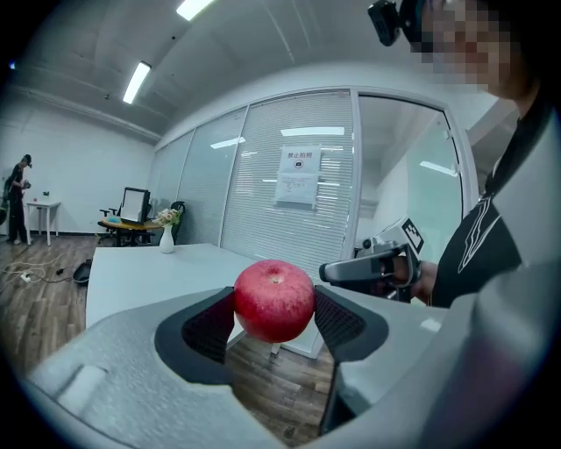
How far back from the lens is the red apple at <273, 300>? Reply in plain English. The distance between the lens and the red apple at <273, 300> is 3.1 in.
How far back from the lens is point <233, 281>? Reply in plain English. The distance between the lens and point <233, 281> is 25.3 in.
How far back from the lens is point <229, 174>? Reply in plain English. The distance between the lens and point <229, 174> is 50.2 in.
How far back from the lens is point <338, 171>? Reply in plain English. The distance between the lens and point <338, 171> is 34.7 in.
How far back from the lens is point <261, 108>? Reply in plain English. The distance between the lens and point <261, 108> is 47.0 in.
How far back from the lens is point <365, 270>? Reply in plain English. The distance between the lens and point <365, 270> is 6.0 in.
